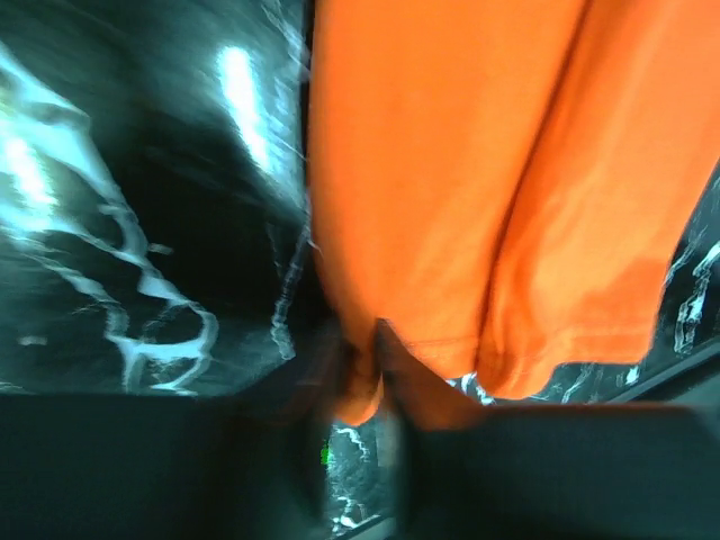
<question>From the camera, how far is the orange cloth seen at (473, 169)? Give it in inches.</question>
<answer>Around 5.8 in.</answer>
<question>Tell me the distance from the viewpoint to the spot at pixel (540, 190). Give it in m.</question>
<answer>Depth: 0.159 m.</answer>
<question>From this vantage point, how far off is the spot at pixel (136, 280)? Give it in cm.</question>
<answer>It's 11.6 cm away.</answer>
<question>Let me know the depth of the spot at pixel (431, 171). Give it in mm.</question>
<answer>Looks like 140 mm.</answer>
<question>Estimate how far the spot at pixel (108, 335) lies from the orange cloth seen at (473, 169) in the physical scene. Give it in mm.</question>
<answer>approx 122 mm</answer>
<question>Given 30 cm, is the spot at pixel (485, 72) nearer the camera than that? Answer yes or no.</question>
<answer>Yes.</answer>
